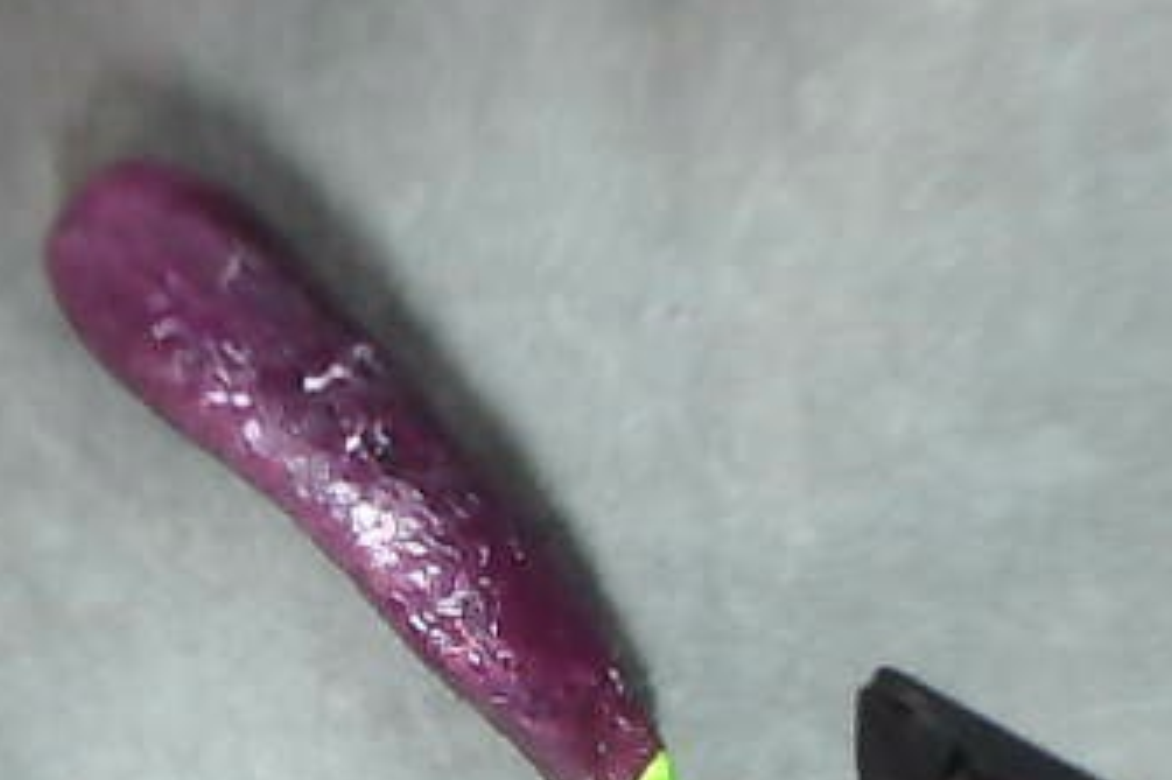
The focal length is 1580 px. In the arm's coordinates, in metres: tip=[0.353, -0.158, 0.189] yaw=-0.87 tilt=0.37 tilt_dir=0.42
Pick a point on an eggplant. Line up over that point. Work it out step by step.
Eggplant: at (351, 491)
Where the gripper would land: (301, 544)
Error right in the picture ≈ 0.007 m
Error up in the picture ≈ 0.012 m
Picture right, in the arm's axes = (cos(yaw), sin(yaw)) = (cos(-0.87), sin(-0.87)) = (0.645, -0.764)
Picture up, in the arm's axes = (-sin(yaw), cos(yaw)) = (0.764, 0.645)
Move = error right * picture right + error up * picture up = 0.007 * (0.645, -0.764) + 0.012 * (0.764, 0.645) = (0.014, 0.002) m
New position = tip + move = (0.353, -0.158) + (0.014, 0.002) = (0.367, -0.156) m
Distance to move = sqrt(0.014^2 + 0.002^2) = 0.014 m
Already lined up (within 0.02 m)? 0.014 < 0.02, so yes
